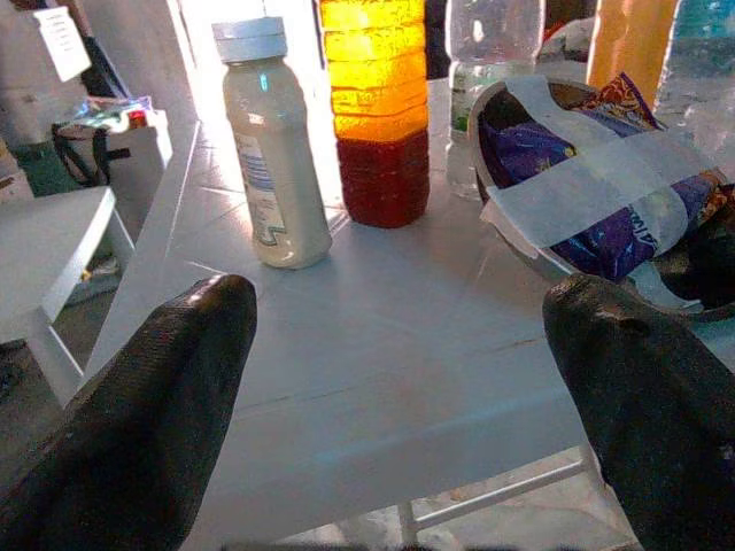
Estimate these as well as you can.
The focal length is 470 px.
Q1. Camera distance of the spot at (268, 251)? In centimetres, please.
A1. About 29.0 cm from the camera.

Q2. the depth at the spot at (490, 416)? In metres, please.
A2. It's about 0.188 m away.

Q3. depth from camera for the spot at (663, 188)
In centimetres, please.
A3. Depth: 23.1 cm.

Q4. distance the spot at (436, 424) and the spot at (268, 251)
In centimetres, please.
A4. Roughly 15.6 cm in a straight line.

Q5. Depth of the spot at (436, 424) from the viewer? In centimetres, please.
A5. It's roughly 18.7 cm from the lens.

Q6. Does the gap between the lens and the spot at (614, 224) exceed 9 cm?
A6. Yes.

